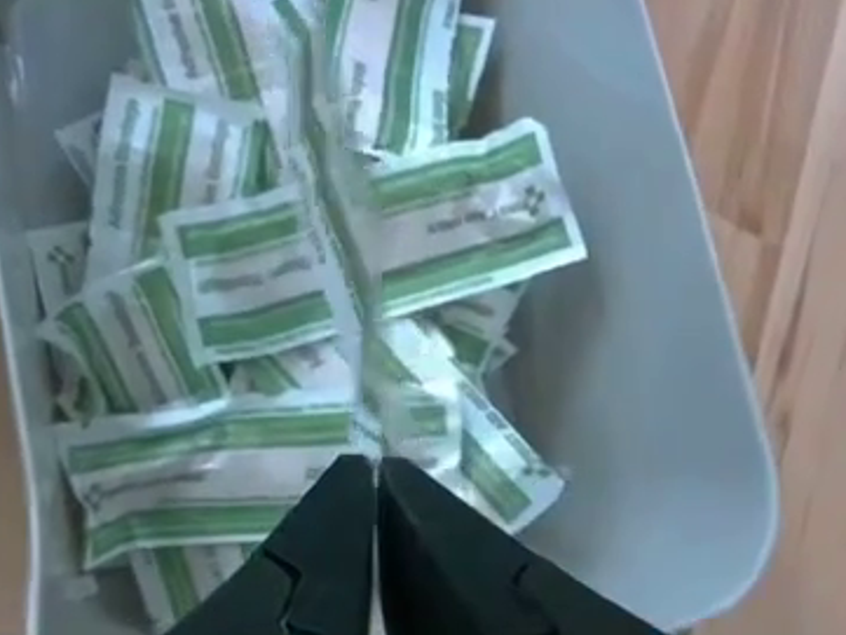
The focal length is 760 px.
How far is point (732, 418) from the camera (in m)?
0.15
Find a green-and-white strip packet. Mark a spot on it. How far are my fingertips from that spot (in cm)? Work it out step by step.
Where the fingertips would meet: at (383, 505), depth: about 11.0 cm
Green-and-white strip packet: at (116, 326), depth: about 16.3 cm
Forward = object depth - fingertip depth = 16.3 - 11.0 = 5.3 cm
Right of the fingertips: about -5.2 cm
Down from the fingertips: about -2.9 cm
Straight-line distance = sqrt(forward^2 + right^2 + down^2) = sqrt(5.3^2 + (-5.2)^2 + (-2.9)^2) = 8.0 cm
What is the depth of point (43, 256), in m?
0.18
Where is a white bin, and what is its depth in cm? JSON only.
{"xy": [626, 376], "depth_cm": 17.1}
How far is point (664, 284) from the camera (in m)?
0.16
